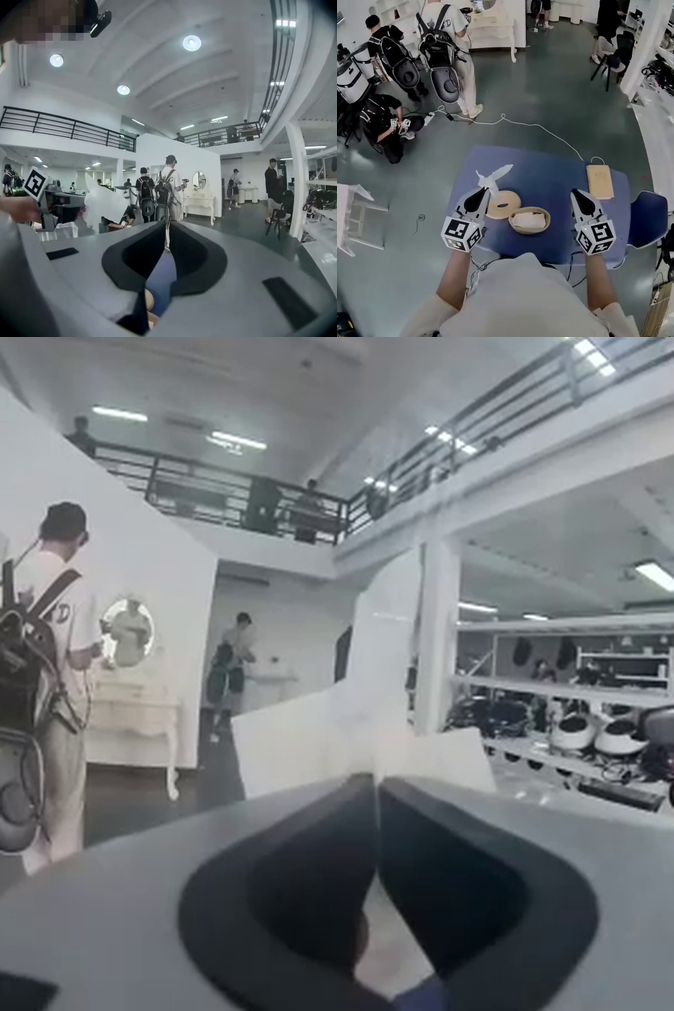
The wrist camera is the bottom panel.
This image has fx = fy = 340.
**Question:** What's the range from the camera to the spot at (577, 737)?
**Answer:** ~178.6 centimetres.

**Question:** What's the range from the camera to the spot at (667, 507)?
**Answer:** ~185.2 centimetres.

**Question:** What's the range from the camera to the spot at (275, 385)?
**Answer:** ~478.5 centimetres.

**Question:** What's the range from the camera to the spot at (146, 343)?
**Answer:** ~363.5 centimetres.

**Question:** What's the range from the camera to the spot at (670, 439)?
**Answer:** ~101.9 centimetres.

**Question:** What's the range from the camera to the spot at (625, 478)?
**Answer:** ~135.3 centimetres.

